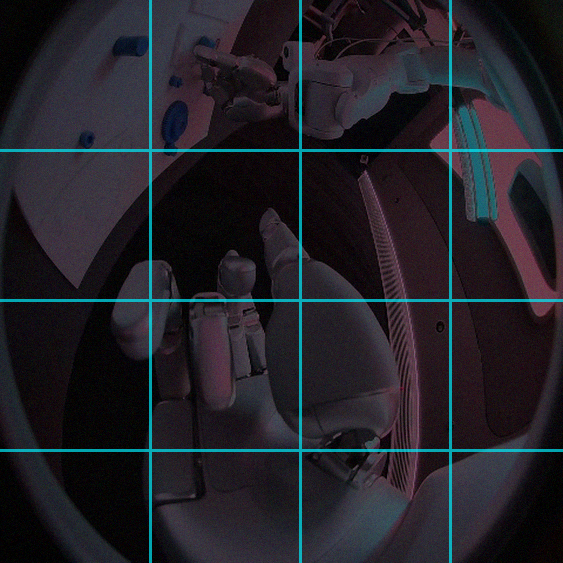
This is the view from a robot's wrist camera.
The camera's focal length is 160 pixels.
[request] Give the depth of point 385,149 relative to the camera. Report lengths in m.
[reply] about 2.31 m
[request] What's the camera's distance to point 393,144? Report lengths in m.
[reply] about 2.10 m
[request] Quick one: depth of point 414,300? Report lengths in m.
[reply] about 1.13 m
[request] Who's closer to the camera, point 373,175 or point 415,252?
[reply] point 415,252
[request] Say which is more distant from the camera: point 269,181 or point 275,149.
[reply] point 275,149
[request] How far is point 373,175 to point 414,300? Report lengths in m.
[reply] about 2.27 m
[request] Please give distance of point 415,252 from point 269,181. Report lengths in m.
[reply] about 1.56 m
